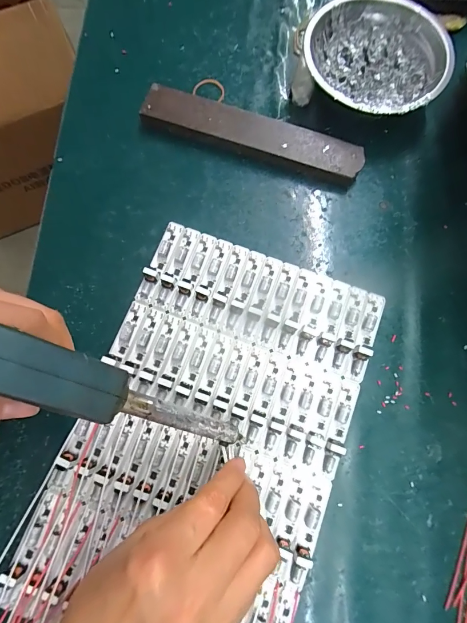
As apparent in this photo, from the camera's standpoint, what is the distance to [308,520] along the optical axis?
23.5 cm

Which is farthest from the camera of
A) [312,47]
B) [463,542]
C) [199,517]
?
[312,47]

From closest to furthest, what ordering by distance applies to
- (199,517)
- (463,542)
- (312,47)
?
(199,517), (463,542), (312,47)

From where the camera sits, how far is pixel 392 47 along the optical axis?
0.326 meters

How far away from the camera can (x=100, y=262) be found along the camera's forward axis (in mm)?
289

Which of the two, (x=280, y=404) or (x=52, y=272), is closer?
(x=280, y=404)

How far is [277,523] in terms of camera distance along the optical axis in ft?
0.781

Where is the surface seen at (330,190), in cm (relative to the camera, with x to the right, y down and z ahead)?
(8.8, -11.0, 30.4)

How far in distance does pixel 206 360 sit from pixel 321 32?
319 millimetres

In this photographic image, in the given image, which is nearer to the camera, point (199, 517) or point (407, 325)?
point (199, 517)

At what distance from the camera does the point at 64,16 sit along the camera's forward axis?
1263 mm

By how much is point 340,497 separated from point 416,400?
9.4cm

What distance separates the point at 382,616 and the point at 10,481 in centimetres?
27.9

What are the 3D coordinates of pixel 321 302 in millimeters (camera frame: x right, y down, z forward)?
(72, -7, 274)

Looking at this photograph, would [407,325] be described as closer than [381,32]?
Yes

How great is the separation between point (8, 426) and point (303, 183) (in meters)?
0.313

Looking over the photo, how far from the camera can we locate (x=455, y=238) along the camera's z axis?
0.289 meters

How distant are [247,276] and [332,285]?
7.1 centimetres

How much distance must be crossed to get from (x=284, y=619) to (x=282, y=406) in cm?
13.8

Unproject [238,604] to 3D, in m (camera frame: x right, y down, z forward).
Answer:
(0.003, 0.150, 0.171)

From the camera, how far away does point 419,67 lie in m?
0.315

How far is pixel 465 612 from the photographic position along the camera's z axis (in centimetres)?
22.4

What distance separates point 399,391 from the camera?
0.851ft
